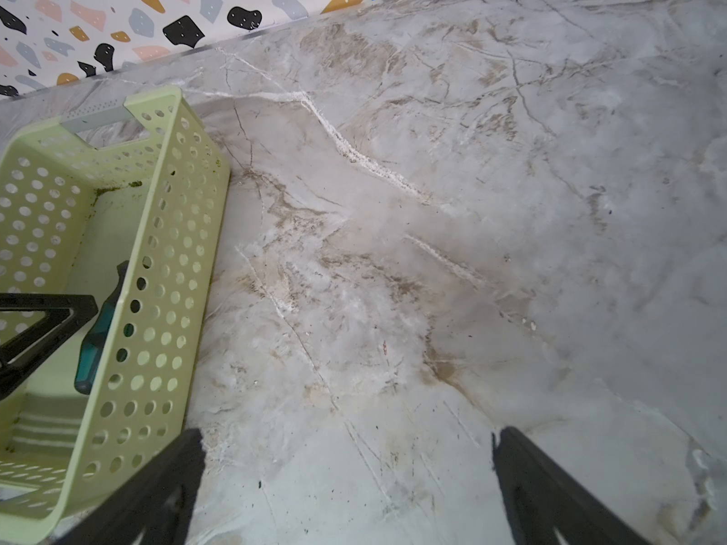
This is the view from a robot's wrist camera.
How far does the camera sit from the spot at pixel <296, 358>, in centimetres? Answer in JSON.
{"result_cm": 23.4}

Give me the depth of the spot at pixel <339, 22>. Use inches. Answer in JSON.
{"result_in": 13.9}

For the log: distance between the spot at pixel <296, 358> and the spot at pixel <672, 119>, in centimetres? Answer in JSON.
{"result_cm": 31.8}

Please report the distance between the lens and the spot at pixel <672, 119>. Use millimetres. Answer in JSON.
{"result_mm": 227}

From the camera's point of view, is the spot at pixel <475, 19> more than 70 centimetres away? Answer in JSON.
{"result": false}

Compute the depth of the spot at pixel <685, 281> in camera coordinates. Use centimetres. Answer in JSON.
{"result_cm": 19.4}

